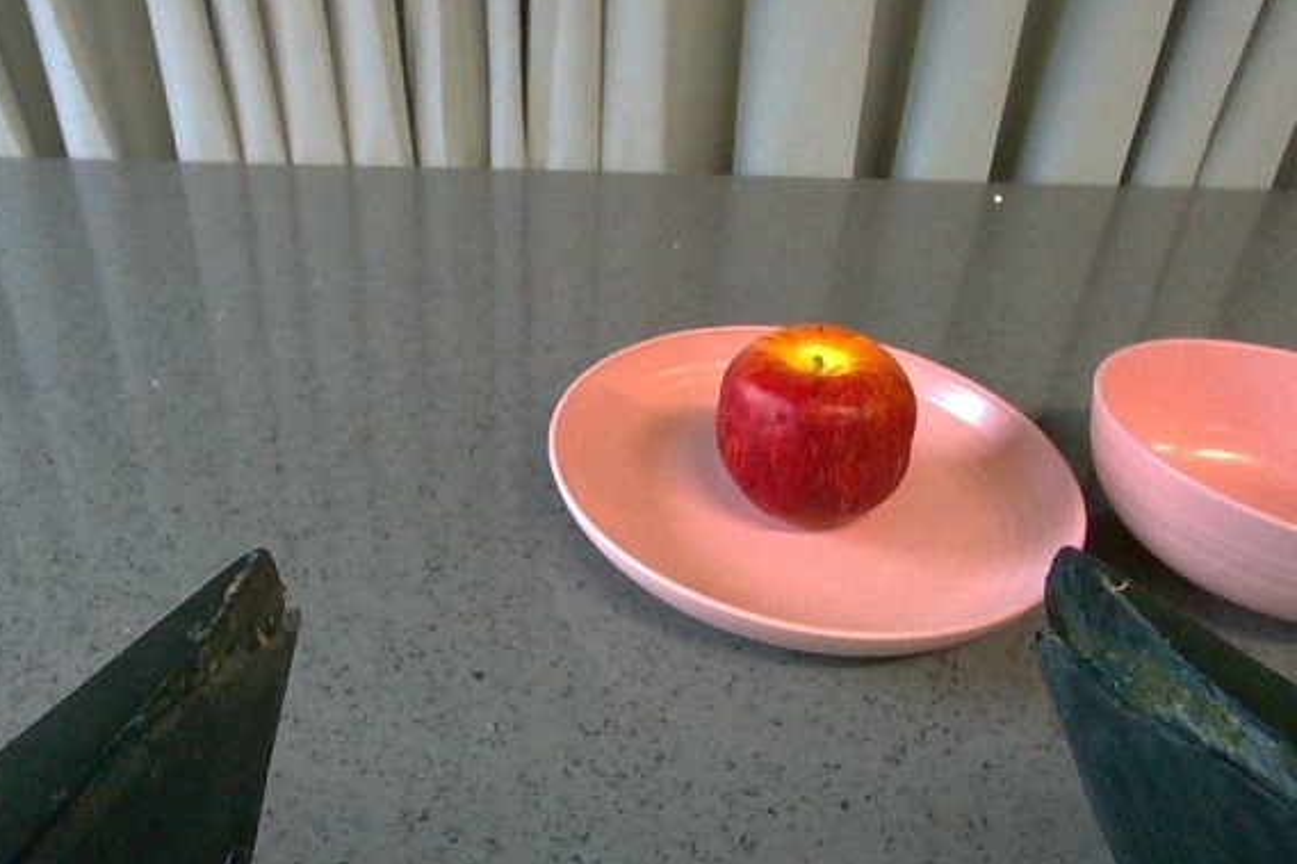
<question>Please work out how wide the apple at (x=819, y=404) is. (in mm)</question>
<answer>Roughly 68 mm.</answer>
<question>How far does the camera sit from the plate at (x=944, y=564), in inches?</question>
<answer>Around 12.6 in.</answer>
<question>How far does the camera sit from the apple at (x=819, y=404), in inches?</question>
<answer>11.9 in, roughly.</answer>
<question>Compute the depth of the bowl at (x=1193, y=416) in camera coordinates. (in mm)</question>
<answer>Maybe 370 mm.</answer>
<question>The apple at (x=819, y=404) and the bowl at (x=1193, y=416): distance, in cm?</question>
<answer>approx 18.6 cm</answer>
